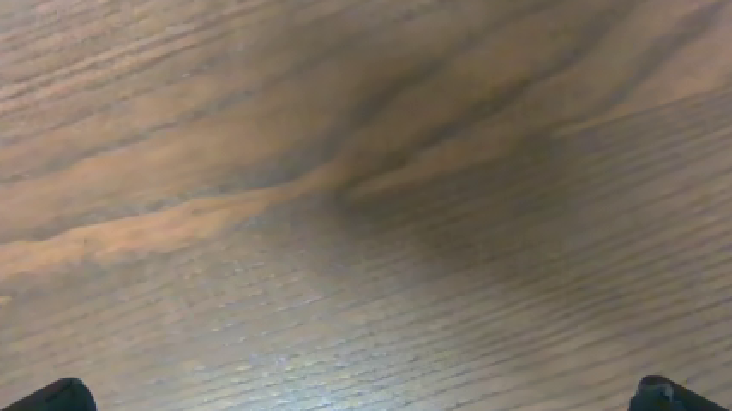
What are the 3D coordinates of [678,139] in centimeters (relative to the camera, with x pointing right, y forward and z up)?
(10.8, 19.5, 2.3)

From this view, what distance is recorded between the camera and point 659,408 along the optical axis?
85mm

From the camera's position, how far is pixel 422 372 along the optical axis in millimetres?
191

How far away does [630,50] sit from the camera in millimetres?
202

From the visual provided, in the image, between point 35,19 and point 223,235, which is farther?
point 35,19

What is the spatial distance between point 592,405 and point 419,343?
0.198ft

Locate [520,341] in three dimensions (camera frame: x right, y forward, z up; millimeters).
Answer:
(52, 190, -47)

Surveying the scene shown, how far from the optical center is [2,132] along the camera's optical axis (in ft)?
0.732

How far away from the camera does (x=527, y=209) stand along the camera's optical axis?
0.197m

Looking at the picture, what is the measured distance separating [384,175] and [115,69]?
118 millimetres

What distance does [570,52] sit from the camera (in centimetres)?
20.4

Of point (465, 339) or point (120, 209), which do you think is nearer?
point (465, 339)

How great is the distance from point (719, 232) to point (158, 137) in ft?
0.671

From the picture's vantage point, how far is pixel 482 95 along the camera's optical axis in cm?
20.5

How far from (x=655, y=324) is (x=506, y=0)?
12.6cm

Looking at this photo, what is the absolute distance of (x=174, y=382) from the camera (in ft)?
0.655

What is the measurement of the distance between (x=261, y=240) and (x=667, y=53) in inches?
6.31

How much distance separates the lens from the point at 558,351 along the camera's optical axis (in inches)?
7.40

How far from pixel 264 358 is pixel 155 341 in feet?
0.139

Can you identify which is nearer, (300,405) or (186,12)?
(300,405)

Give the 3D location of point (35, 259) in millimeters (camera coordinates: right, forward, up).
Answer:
(-129, 213, -21)
